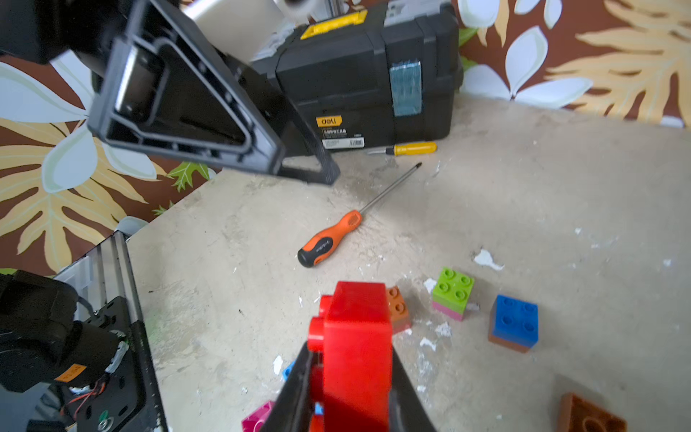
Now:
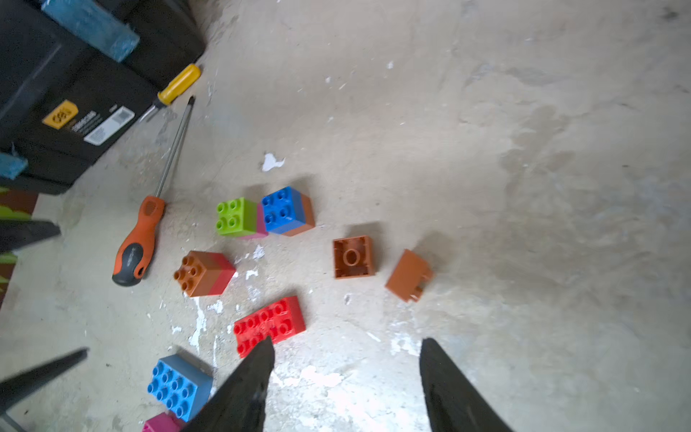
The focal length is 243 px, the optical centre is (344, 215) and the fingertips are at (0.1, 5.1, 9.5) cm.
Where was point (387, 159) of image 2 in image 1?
[647, 349]
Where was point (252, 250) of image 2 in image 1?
[437, 322]
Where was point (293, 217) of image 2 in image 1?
[535, 337]
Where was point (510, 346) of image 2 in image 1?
out of view
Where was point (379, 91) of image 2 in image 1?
[646, 278]
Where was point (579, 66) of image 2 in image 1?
out of view
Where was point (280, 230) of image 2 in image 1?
[499, 332]
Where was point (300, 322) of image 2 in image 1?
out of view
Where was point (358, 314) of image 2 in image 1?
out of view
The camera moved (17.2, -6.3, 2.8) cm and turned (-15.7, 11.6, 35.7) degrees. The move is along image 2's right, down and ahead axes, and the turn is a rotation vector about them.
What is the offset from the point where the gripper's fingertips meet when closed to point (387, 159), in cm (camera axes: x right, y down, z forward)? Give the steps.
Match in image 1: (647, 349)
Lens distortion: small
Without the rotation = (647, 349) rotated by (15.7, -11.6, -35.7) degrees = (544, 116)
Disparity in x = 544 - 387 = 157 px
Pixels from centre = 544 - 344 = 200 px
Depth = (focal length * move right - pixels from centre * move ahead) / disparity = (243 * 17.2 - 200 * 2.8) / 157 = (4179.6 - 560) / 157 = 3619.6 / 157 = 23.1 cm
Right of the camera ~ 4.2 cm
Down from the camera ~ -4.9 cm
Offset = (right, down, depth) - fingertips = (4.2, -4.9, 23.1) - (0.1, 5.1, 9.5) = (4.1, -10.0, 13.6) cm
Would closing now pinch that exact spot? no
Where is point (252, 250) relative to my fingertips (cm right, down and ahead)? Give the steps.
Match in image 1: (437, 322)
Lens distortion: small
Without the rotation = (437, 322) rotated by (15.7, -11.6, -35.7) degrees = (404, 198)
Disparity in x = 404 - 252 = 152 px
Pixels from centre = 404 - 344 = 60 px
Depth = (focal length * move right - pixels from centre * move ahead) / disparity = (243 * 17.2 - 60 * 2.8) / 152 = (4179.6 - 168) / 152 = 4011.6 / 152 = 26.4 cm
Right of the camera ~ -9.9 cm
Down from the camera ~ 3.6 cm
Offset = (right, down, depth) - fingertips = (-9.9, 3.6, 26.4) - (0.1, 5.1, 9.5) = (-10.0, -1.5, 16.9) cm
Would closing now pinch that exact spot? no
